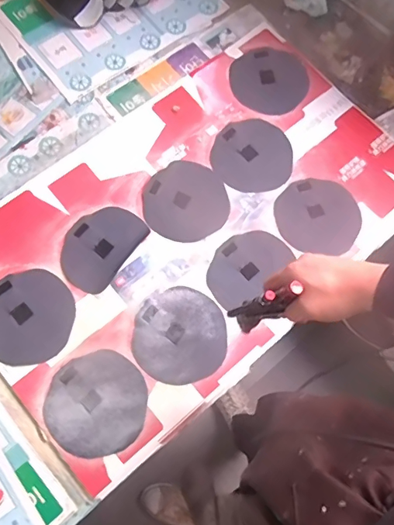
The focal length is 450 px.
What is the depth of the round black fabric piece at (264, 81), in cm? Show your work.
Edge pixels: (228, 81), (309, 81)
Physical span ~ 15.3 cm
Span in the image = 309 - 228 = 81 px
Depth = focal length * physical span / span in the image = 450 * 15.3 / 81 = 85.0 cm
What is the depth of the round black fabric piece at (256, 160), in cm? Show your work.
Edge pixels: (209, 155), (293, 155)
Physical span ~ 14.9 cm
Span in the image = 293 - 209 = 84 px
Depth = focal length * physical span / span in the image = 450 * 14.9 / 84 = 79.8 cm
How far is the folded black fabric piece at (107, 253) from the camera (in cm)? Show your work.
Edge pixels: (127, 210), (70, 282)
Physical span ~ 15.0 cm
Span in the image = sqrt((127 - 70)**2 + (282 - 210)**2) = 92 px
Depth = focal length * physical span / span in the image = 450 * 15.0 / 92 = 73.4 cm
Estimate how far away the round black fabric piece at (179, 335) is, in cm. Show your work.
Edge pixels: (179, 285), (179, 385)
Physical span ~ 15.5 cm
Span in the image = 385 - 285 = 100 px
Depth = focal length * physical span / span in the image = 450 * 15.5 / 100 = 69.8 cm
